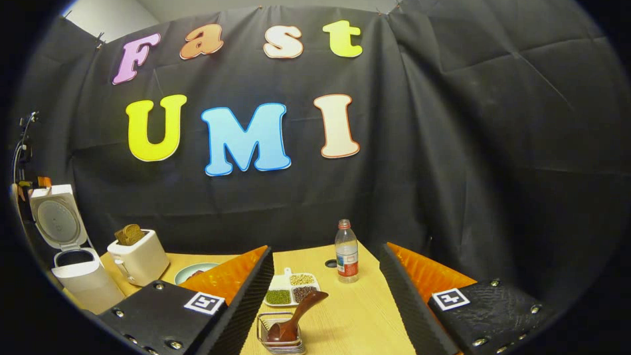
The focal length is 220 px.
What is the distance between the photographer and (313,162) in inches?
34.55

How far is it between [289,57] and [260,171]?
0.595m

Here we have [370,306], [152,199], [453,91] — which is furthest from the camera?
[152,199]

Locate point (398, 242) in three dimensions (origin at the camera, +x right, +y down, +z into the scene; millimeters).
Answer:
(346, 321, 832)

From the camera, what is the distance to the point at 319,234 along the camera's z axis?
0.899m

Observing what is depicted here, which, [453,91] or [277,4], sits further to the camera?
[277,4]

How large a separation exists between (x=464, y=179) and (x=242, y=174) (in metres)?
0.831

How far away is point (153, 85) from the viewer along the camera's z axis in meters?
0.687

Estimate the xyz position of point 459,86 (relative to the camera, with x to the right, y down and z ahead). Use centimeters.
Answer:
(52.1, -36.3, 58.0)

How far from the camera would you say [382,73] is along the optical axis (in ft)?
2.903

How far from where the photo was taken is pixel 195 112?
2.495 ft

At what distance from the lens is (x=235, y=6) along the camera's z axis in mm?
753

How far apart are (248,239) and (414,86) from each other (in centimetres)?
102.7

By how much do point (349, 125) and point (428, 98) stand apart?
36.4cm

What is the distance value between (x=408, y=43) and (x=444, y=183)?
2.575ft

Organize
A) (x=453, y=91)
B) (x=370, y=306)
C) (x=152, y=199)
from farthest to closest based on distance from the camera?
(x=152, y=199) > (x=453, y=91) > (x=370, y=306)

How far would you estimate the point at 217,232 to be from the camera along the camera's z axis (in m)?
0.814

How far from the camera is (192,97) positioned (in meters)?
0.750

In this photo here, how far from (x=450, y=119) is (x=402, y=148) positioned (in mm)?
244

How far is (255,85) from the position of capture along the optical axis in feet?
2.654

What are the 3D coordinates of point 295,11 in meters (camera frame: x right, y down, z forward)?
(-0.122, -1.001, 0.820)
